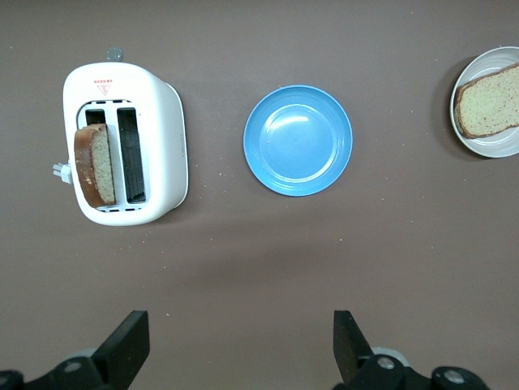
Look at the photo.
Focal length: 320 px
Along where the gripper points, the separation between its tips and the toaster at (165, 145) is 29 centimeters.
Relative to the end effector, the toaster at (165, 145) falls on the left.
